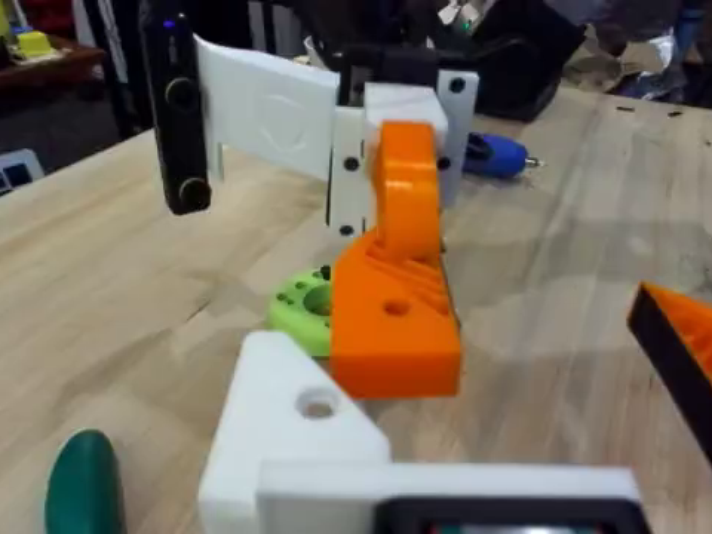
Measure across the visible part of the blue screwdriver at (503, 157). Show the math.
Real span ≈ 4.7 cm
Opposite edges: (500, 178), (507, 138)
Apparent span = sqrt((507 - 500)^2 + (178 - 138)^2) = 41 px
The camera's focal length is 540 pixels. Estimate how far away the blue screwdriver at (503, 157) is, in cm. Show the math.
Distance = focal length * real span / apparent span = 540 * 4.7 / 41 = 61.9 cm
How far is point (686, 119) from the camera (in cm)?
80.8
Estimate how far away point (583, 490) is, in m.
0.103
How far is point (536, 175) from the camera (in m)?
0.645
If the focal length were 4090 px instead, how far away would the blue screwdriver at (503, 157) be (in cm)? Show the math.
Distance = focal length * real span / apparent span = 4090 * 4.7 / 41 = 468.9 cm
